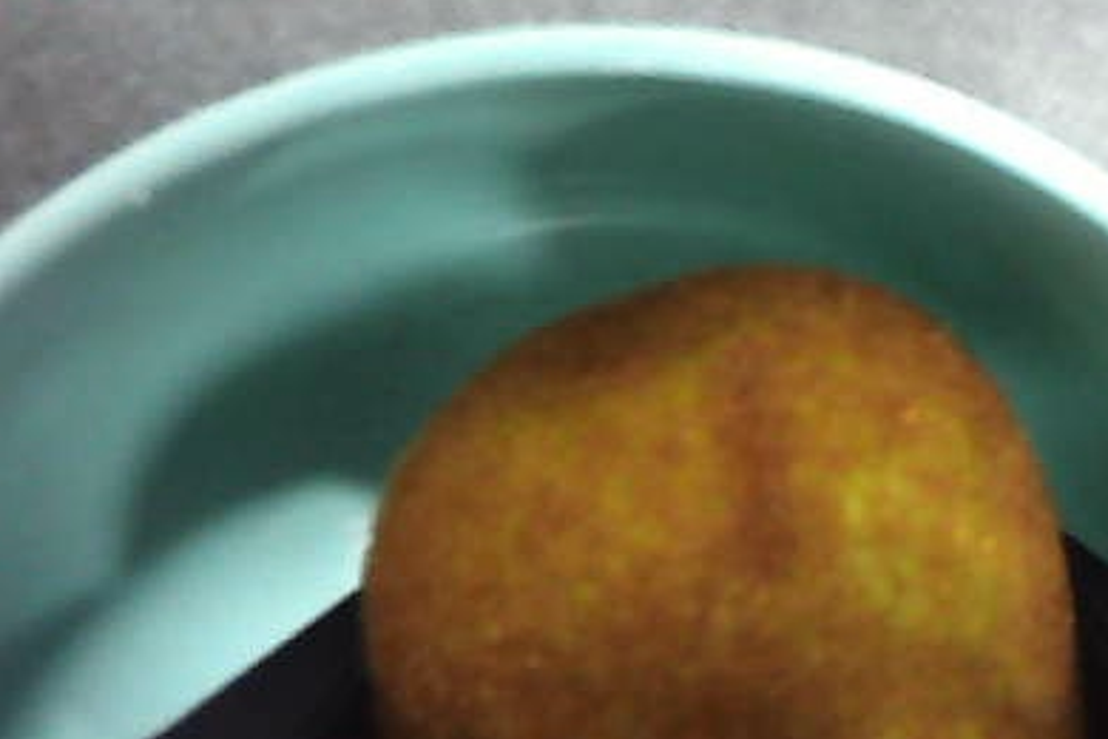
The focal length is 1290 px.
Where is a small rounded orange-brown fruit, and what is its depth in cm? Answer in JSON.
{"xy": [720, 601], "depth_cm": 7.9}
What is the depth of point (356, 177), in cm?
9.7
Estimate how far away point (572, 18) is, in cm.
13.8
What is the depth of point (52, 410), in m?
0.097
